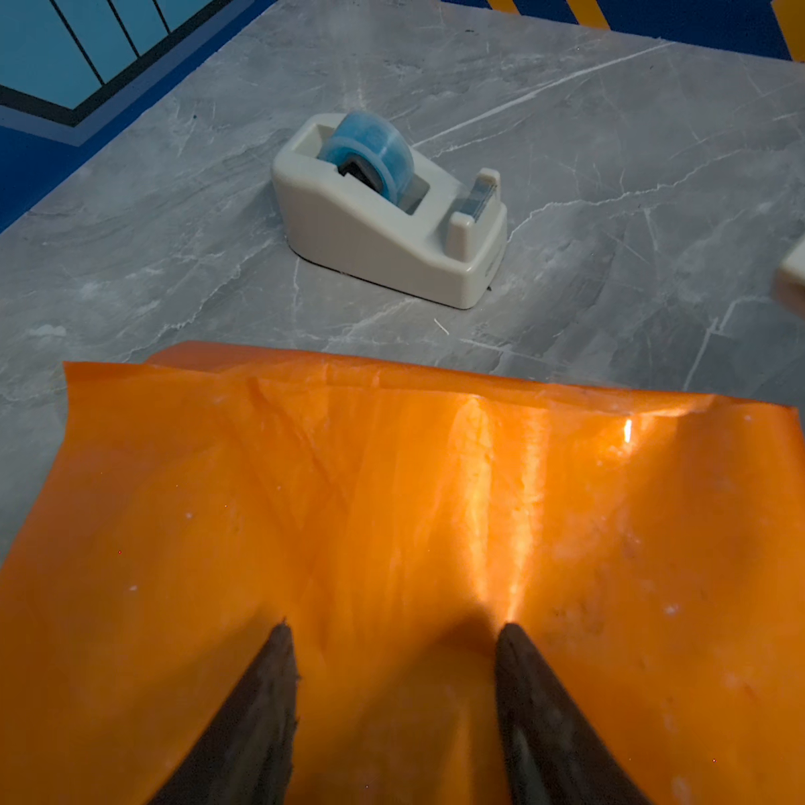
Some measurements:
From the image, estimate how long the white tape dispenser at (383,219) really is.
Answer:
approximately 120 millimetres
